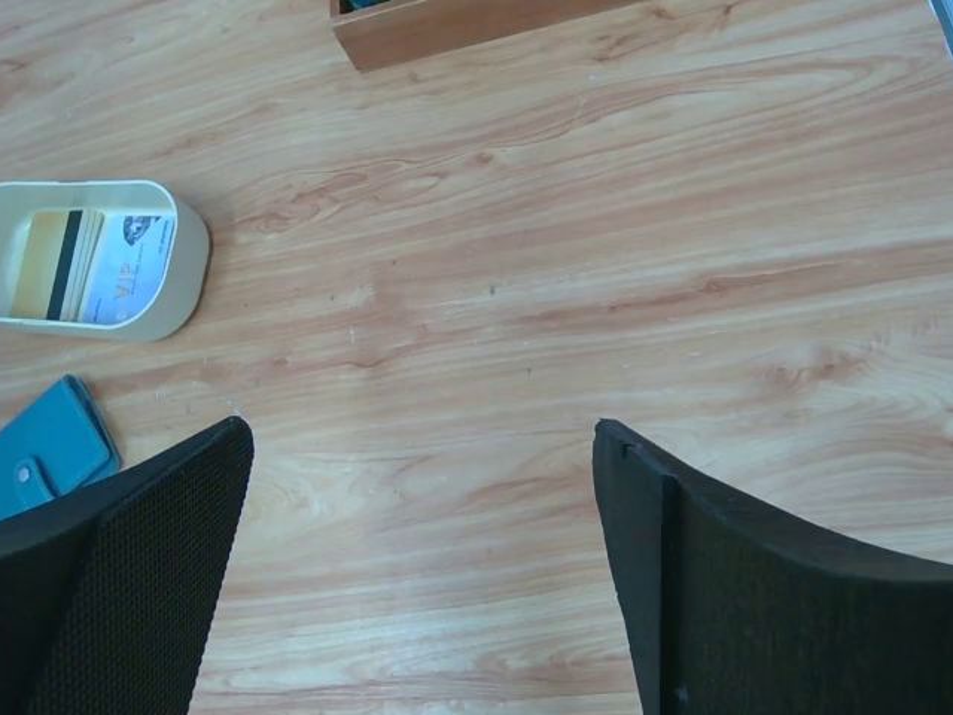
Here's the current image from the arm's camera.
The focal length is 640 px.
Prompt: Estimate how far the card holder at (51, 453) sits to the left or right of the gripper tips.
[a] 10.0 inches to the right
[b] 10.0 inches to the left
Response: b

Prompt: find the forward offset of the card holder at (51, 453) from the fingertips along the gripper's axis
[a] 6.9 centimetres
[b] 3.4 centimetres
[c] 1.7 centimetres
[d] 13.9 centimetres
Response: d

